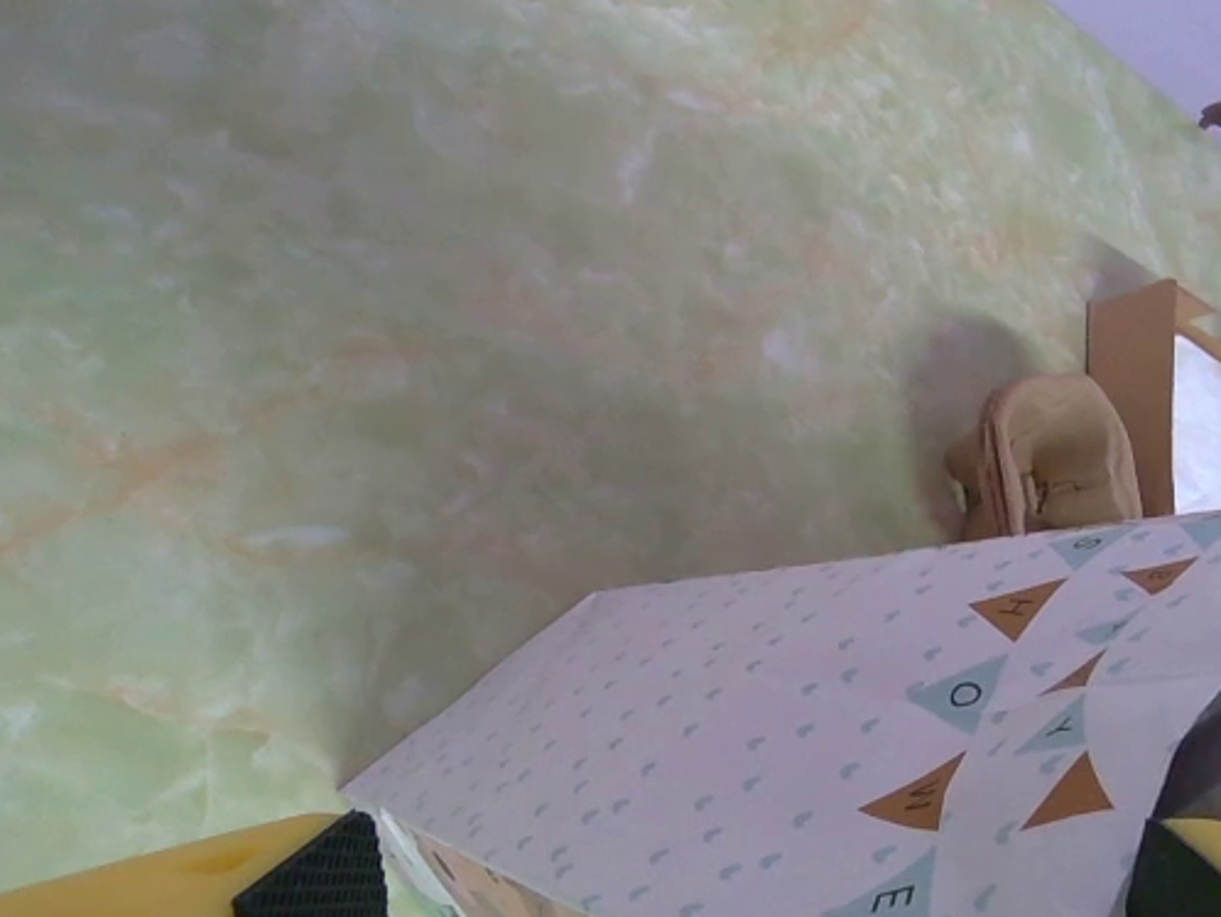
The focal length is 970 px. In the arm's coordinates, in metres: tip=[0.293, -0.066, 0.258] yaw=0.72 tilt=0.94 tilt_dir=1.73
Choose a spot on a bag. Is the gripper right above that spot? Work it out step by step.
Bag: at (842, 749)
Spot straight below the gripper: (276, 753)
Gap right in the picture ≈ 0.049 m
Gap up in the picture ≈ 0.005 m
Picture right, in the arm's axes = (cos(yaw), sin(yaw)) = (cos(0.72), sin(0.72)) = (0.752, 0.659)
Picture up, in the arm's axes = (-sin(yaw), cos(yaw)) = (-0.659, 0.752)
Move = gap right × picture right + gap up × picture up = 0.049 × (0.752, 0.659) + 0.005 × (-0.659, 0.752) = (0.034, 0.036) m
Target = tip + move = (0.293, -0.066) + (0.034, 0.036) = (0.327, -0.030) m
Distance to move = √(0.034² + 0.036²) = 0.050 m
Lined up (within 0.02 m)? 0.050 ≥ 0.02, so no
